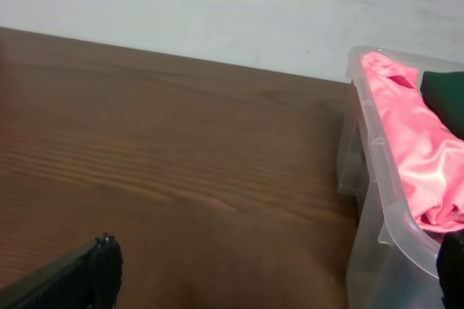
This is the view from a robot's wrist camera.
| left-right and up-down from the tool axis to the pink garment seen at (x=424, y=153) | 11 cm to the right and 4 cm down. |
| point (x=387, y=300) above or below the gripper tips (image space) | Below. |
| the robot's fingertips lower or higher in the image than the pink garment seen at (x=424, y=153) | Lower. |
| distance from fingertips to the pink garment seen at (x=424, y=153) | 18 cm. |
